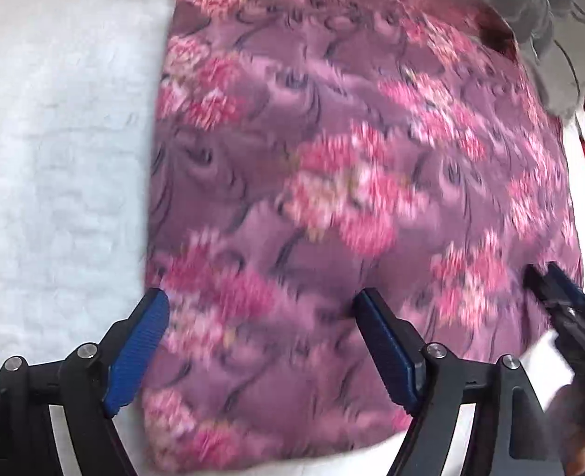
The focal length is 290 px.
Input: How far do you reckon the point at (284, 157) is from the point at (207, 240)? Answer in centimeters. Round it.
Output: 5 centimeters
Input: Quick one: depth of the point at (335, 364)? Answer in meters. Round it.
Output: 0.13 meters
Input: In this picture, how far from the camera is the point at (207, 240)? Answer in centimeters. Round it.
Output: 12 centimeters
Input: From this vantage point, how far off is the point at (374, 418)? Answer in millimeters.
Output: 126 millimeters
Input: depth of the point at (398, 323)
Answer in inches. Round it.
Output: 4 inches
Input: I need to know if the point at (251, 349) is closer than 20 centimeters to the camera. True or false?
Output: true
